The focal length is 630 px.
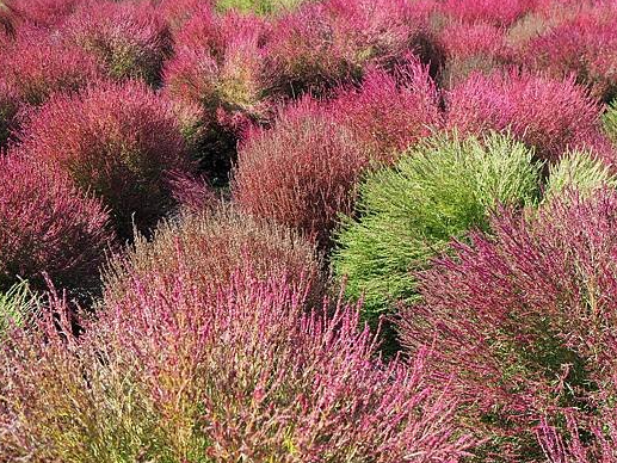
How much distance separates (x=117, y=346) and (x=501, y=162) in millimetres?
2508

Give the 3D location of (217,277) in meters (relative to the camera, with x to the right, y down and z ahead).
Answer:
(-0.41, 0.21, 2.86)

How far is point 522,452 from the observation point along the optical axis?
232 cm

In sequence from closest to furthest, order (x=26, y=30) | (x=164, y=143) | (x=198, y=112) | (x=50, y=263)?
(x=50, y=263) → (x=164, y=143) → (x=198, y=112) → (x=26, y=30)

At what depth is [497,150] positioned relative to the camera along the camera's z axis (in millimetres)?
3687

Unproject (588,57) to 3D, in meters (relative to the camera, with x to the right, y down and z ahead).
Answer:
(2.81, -1.74, 6.30)

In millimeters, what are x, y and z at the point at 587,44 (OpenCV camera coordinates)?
(2834, -1896, 6376)

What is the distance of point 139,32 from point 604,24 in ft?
17.4

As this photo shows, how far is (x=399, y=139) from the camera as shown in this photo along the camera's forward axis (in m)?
4.40

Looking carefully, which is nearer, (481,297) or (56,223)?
(481,297)

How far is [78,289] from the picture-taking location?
11.5ft

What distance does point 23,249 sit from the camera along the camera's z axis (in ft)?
10.9

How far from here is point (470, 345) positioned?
8.01ft

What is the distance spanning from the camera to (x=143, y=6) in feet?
28.3

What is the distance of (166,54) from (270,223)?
4.36 meters

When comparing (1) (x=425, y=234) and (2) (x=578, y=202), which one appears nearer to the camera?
(2) (x=578, y=202)

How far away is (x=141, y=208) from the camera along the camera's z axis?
4.60m

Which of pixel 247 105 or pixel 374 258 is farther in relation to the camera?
pixel 247 105

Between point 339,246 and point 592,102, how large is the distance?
3051mm

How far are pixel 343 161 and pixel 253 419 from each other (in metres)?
2.58

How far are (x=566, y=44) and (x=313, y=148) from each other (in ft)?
12.5

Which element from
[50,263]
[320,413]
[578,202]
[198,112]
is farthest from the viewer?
[198,112]

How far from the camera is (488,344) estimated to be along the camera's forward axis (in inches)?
97.8
